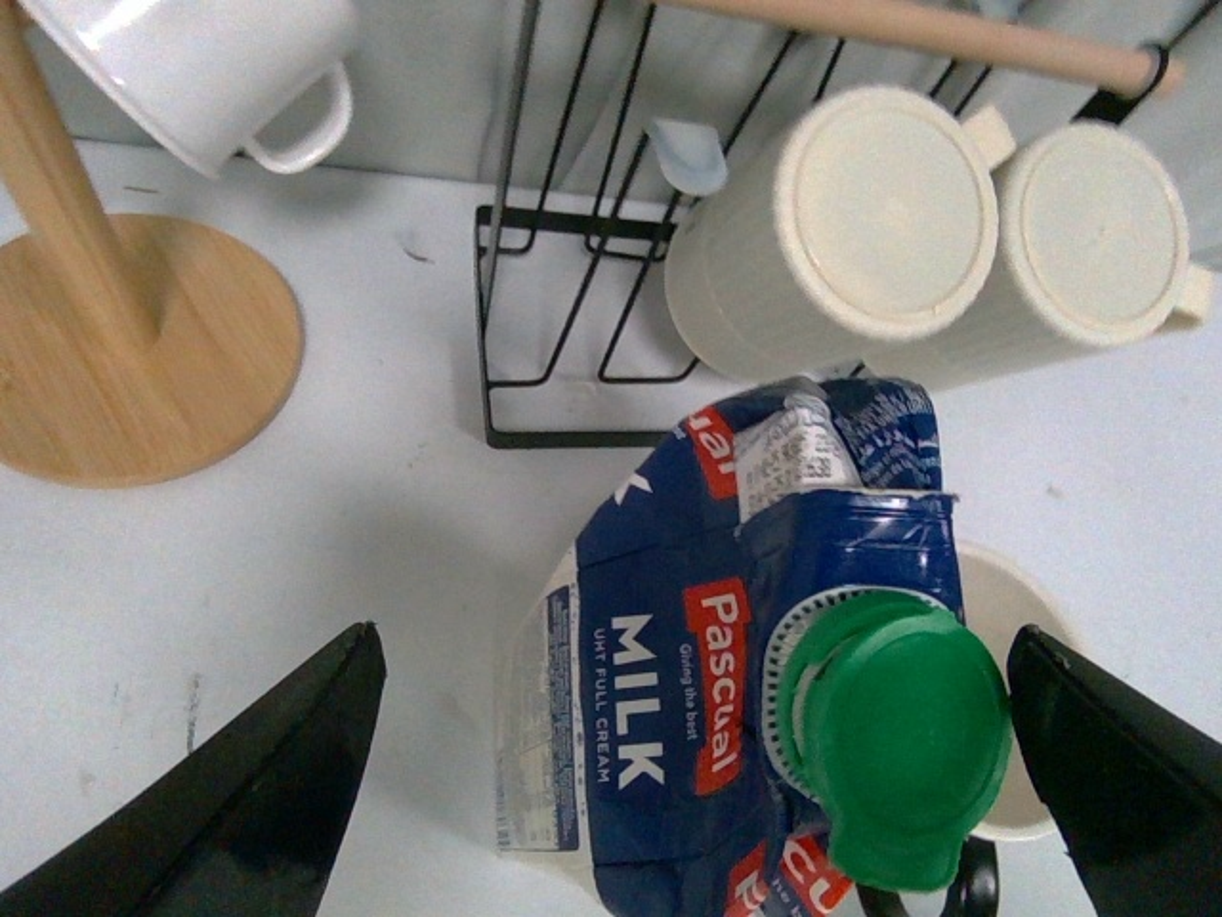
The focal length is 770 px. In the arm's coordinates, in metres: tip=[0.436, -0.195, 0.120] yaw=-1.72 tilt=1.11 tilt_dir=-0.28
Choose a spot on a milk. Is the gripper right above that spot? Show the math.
Milk: pixel (650, 726)
Going straight down, the gripper lands at: (556, 743)
Error right in the picture: about 0.010 m
Error up in the picture: about -0.002 m
Picture right, in the arm's axes = (cos(yaw), sin(yaw)) = (cos(-1.72), sin(-1.72)) = (-0.149, -0.989)
Picture up, in the arm's axes = (-sin(yaw), cos(yaw)) = (0.989, -0.149)
Move = error right * picture right + error up * picture up = 0.010 * (-0.149, -0.989) + (-0.002) * (0.989, -0.149) = (-0.003, -0.010) m
Goal = tip + move = (0.436, -0.195) + (-0.003, -0.010) = (0.433, -0.205) m
Distance to move = sqrt((-0.003)^2 + (-0.010)^2) = 0.010 m
Lined up (within 0.02 m)? 0.010 < 0.02, so yes
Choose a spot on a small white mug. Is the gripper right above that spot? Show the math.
Small white mug: pixel (201, 65)
Going straight down, the gripper lands at: (556, 743)
Error right in the picture: about -0.111 m
Error up in the picture: about 0.158 m
Picture right, in the arm's axes = (cos(yaw), sin(yaw)) = (cos(-1.72), sin(-1.72)) = (-0.149, -0.989)
Picture up, in the arm's axes = (-sin(yaw), cos(yaw)) = (0.989, -0.149)
Move = error right * picture right + error up * picture up = -0.111 * (-0.149, -0.989) + 0.158 * (0.989, -0.149) = (0.173, 0.086) m
Goal = tip + move = (0.436, -0.195) + (0.173, 0.086) = (0.609, -0.109) m
Distance to move = sqrt(0.173^2 + 0.086^2) = 0.193 m
Lined up (within 0.02 m)? 0.193 >= 0.02, so no
